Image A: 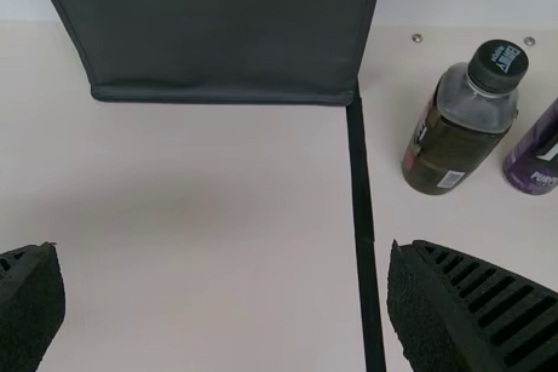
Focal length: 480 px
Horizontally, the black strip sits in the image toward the right.
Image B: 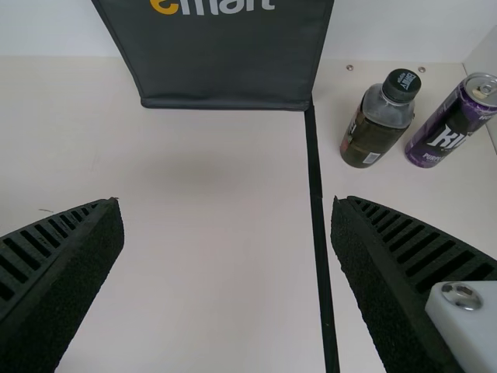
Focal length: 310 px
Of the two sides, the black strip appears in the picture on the right.
